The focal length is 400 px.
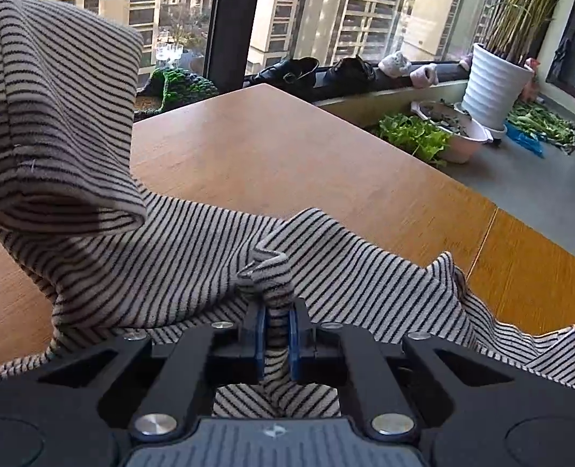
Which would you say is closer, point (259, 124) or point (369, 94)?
point (259, 124)

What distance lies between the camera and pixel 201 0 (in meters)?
0.870

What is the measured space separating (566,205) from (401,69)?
3.276 ft

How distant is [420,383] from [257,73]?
3.748ft

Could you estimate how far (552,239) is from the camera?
4.253 ft

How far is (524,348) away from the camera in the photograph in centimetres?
20.9

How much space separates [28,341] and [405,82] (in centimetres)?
166.4

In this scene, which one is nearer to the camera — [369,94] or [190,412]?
[190,412]

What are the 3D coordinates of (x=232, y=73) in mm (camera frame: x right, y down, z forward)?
(-141, -412, 971)

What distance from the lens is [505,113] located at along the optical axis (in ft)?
5.615

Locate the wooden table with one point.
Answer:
(325, 169)

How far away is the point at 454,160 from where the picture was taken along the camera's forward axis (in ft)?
4.990

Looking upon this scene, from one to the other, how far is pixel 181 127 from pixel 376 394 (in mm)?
333

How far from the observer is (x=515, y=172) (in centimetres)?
165.9

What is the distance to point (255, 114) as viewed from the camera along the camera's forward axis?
0.397 meters

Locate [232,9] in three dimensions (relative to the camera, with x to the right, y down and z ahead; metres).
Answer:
(-0.131, -0.544, 0.863)

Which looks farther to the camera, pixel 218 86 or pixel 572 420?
pixel 218 86

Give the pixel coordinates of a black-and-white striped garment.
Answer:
(142,261)

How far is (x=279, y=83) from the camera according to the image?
1.104 m
